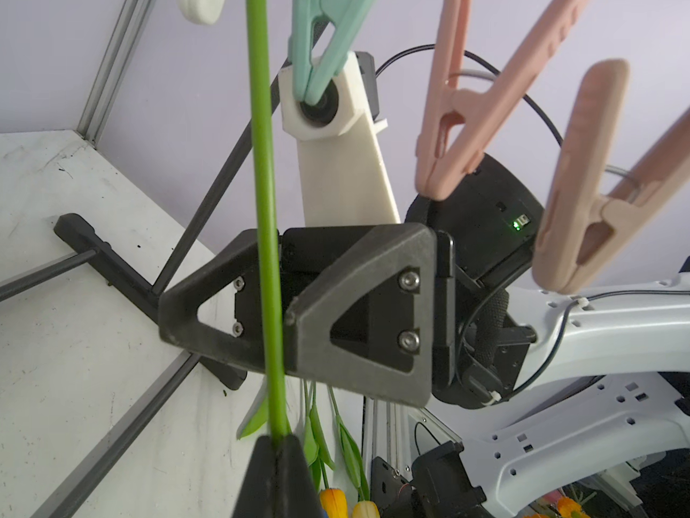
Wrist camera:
How far away from the viewer does the surface at <331, 274> sit? A rough figure will do. Answer in a sentence.
The distance between the lens and the surface at <331, 274> is 118mm.

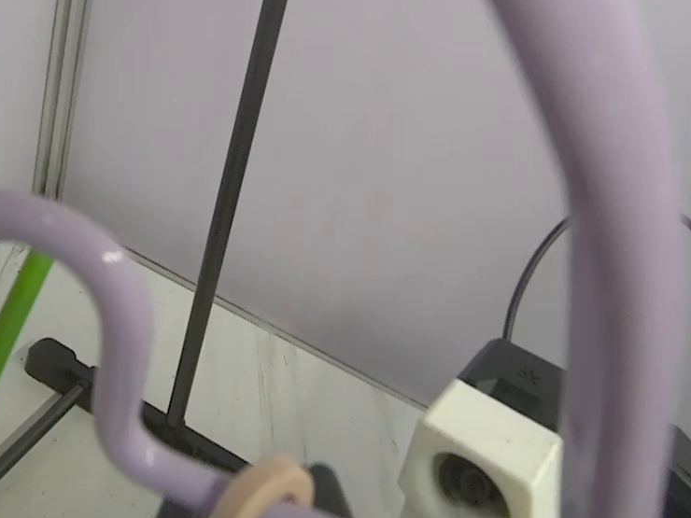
How far away from the viewer does the surface at <258, 301> sit? A rough figure will do. Answer in a sentence.
The distance between the lens and the surface at <258, 301> is 837mm.

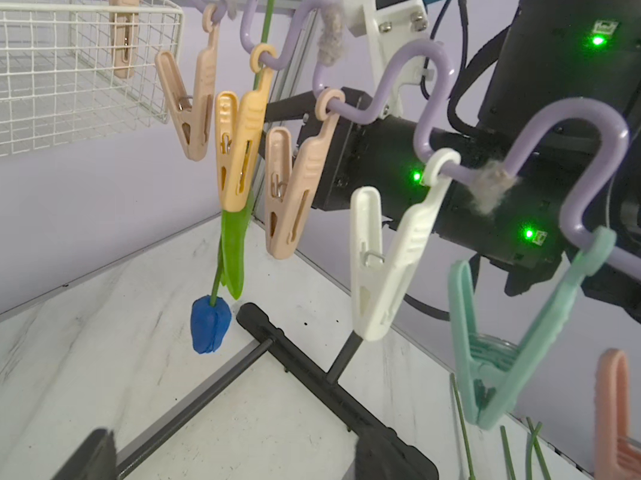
How far away from the viewer does the surface at <319, 305> sit? A rough figure will do. Answer in a sentence.
The distance between the lens and the surface at <319, 305> is 706mm.

